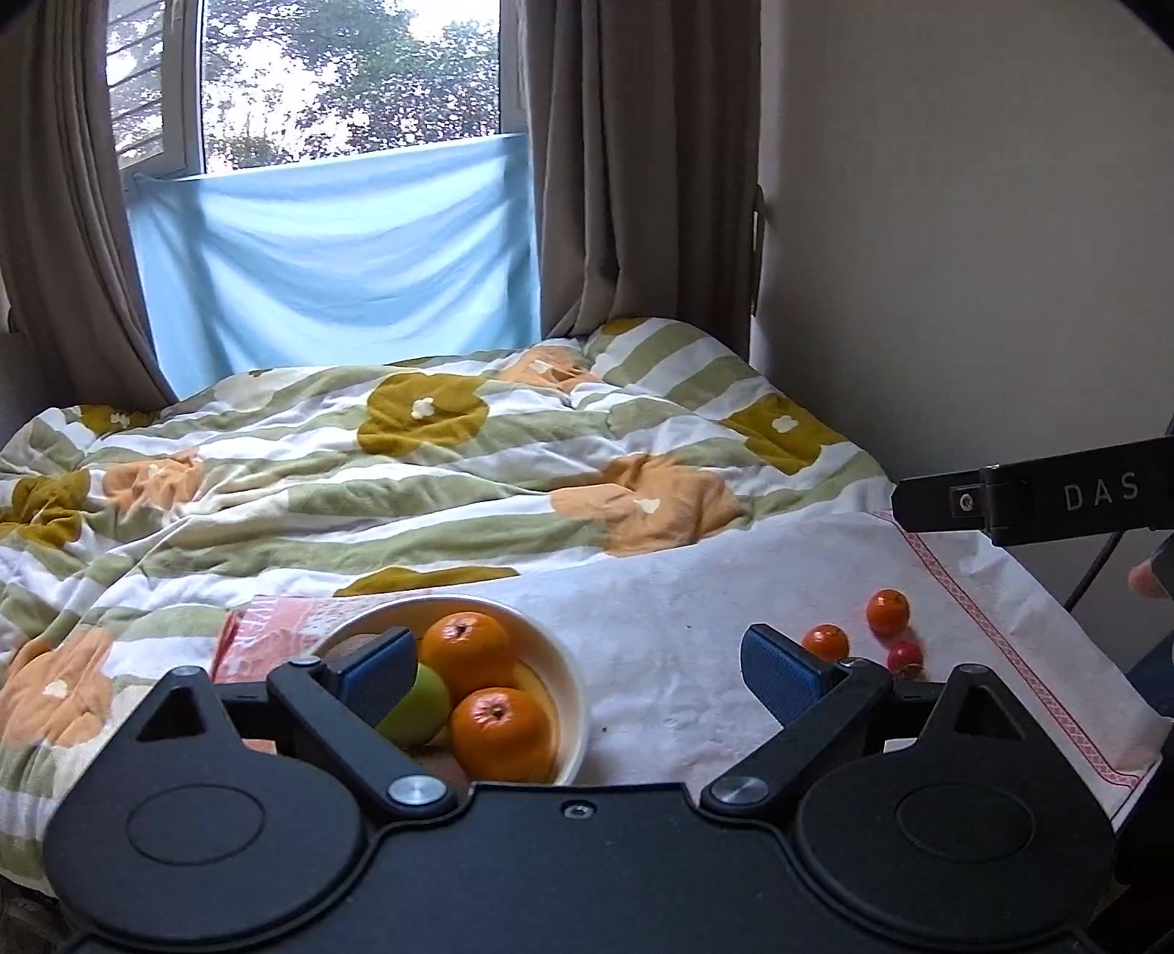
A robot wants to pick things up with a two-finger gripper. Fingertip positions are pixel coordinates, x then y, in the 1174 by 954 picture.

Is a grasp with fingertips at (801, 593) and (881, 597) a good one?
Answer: No

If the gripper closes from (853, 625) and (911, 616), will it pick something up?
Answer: Yes

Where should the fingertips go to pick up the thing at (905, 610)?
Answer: [[855, 605], [914, 636]]

